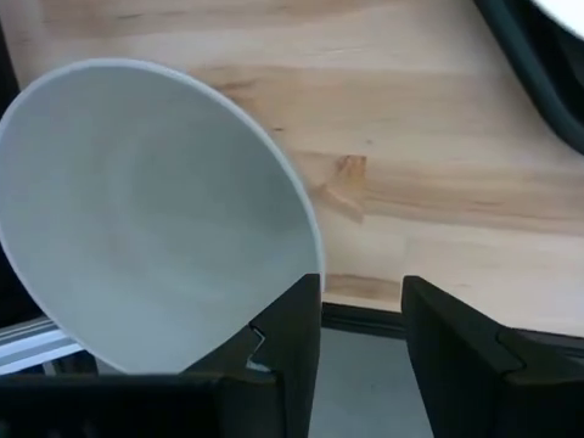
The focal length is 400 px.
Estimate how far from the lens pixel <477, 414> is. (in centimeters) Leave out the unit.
6.1
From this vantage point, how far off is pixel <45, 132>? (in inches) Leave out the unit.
8.1
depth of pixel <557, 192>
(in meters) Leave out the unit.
0.213
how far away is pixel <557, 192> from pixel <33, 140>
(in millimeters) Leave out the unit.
281
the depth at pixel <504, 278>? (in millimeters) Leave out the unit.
245
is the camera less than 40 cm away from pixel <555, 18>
Yes
